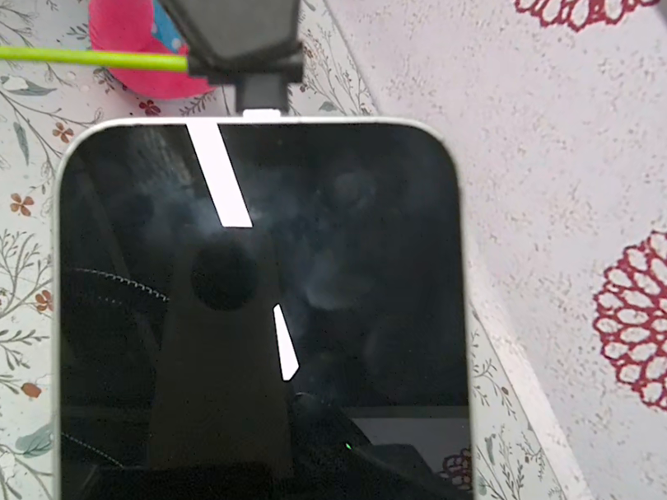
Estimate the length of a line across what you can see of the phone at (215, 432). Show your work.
True size ≈ 6.7 cm
Endpoints: (57, 432), (470, 432)
Size in the image = 470 - 57 = 413 px
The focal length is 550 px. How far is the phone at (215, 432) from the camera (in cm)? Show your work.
Depth = focal length * true size / size in the image = 550 * 6.7 / 413 = 8.9 cm
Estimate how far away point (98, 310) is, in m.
0.09
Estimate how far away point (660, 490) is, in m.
0.53
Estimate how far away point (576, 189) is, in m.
0.56
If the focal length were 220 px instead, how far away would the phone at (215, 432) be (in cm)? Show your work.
Depth = focal length * true size / size in the image = 220 * 6.7 / 413 = 3.6 cm
